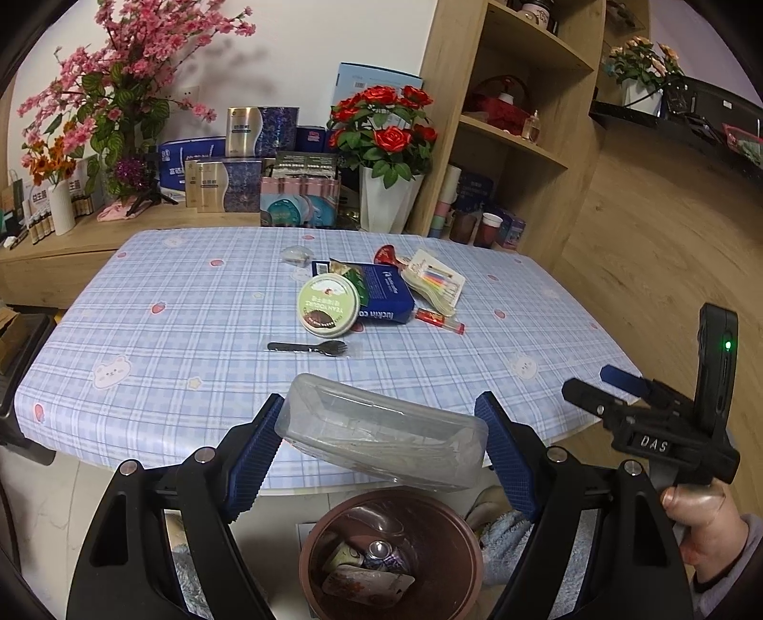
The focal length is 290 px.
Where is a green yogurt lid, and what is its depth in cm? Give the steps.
Position in the image: (327, 302)
Edges: (328, 273), (328, 337)
Size in the image = 337 - 273 = 64 px
Physical size: about 8.7 cm
Depth = focal length * physical size / size in the image = 290 * 8.7 / 64 = 39.4 cm
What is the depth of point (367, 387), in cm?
34.8
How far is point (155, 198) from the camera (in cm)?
75.3
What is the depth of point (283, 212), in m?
0.670
